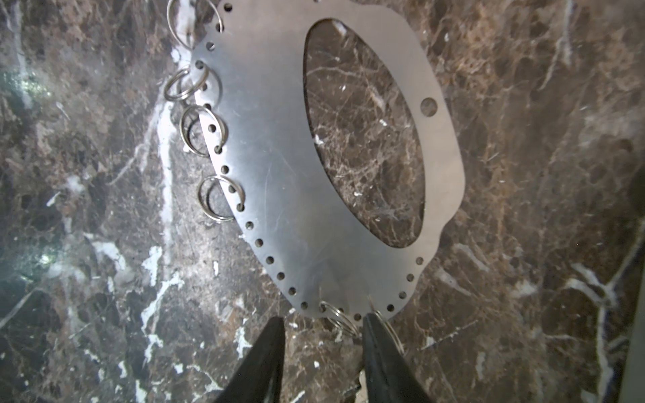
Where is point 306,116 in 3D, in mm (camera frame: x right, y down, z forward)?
(-8, -39, 114)

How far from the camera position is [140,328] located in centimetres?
12.0

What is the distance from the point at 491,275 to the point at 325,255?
3.60 inches

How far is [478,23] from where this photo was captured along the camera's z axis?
11.4 cm

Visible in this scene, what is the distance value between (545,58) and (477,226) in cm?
8.7

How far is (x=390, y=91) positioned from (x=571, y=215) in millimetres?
117

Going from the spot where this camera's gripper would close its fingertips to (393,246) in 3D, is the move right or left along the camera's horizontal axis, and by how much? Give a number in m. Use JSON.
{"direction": "right", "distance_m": 0.038}

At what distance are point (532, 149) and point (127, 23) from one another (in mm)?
215

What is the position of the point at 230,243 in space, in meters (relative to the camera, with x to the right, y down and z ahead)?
(-0.048, 0.021, 0.119)

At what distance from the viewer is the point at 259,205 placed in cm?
11.5

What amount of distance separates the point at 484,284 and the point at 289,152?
0.409 feet

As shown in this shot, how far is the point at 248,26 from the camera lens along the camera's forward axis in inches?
4.35

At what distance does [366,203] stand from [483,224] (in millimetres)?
64

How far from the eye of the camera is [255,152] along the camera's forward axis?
0.11 m

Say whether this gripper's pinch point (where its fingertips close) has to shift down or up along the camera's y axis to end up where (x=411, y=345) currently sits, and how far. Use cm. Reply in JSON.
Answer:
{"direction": "down", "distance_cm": 2.4}

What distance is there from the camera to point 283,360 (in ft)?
0.34

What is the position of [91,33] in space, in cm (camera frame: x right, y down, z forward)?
(-11.3, -7.6, 11.0)

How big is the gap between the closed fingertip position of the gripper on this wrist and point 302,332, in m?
0.03

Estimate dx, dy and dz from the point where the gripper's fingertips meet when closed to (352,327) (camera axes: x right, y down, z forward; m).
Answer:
(0.016, 0.014, 0.028)

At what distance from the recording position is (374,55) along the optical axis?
11.4 centimetres

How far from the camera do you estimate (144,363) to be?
0.12 m

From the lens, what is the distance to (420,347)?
125 millimetres
